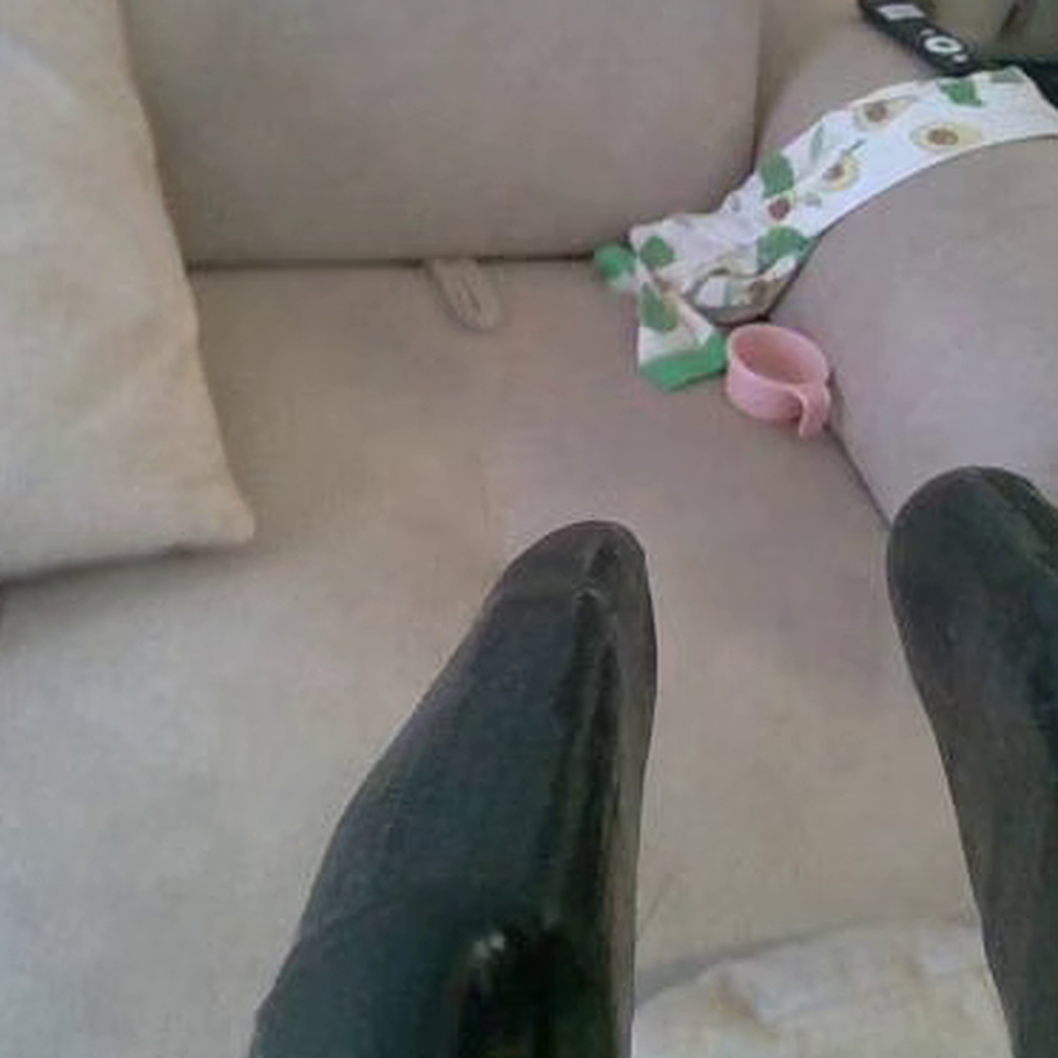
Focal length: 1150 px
- Exceeds 9.8 centimeters in width: the pink cup located at (775, 376)? (yes/no)
- no
- How far into the scene is the remote located at (917, 15), counting from the camera? Reply in plain English.
- The camera's distance to the remote located at (917, 15) comes out to 99.3 centimeters.
- What's the straight distance from the green-patterned cloth located at (848, 174) over to the pink cup located at (775, 376)? Reply in plain English.
- The green-patterned cloth located at (848, 174) and the pink cup located at (775, 376) are 17.2 centimeters apart.
- I want to know how far the armrest located at (1033, 305) is from the remote located at (917, 15). Reply in plain English.
- Measured in 3D, the distance from the armrest located at (1033, 305) to the remote located at (917, 15) is 38.8 centimeters.
- Which lies at a shorter distance from the camera: the green-patterned cloth located at (848, 174) or the armrest located at (1033, 305)? Reply in plain English.
- For the green-patterned cloth located at (848, 174) versus the armrest located at (1033, 305), closer to the camera is the armrest.
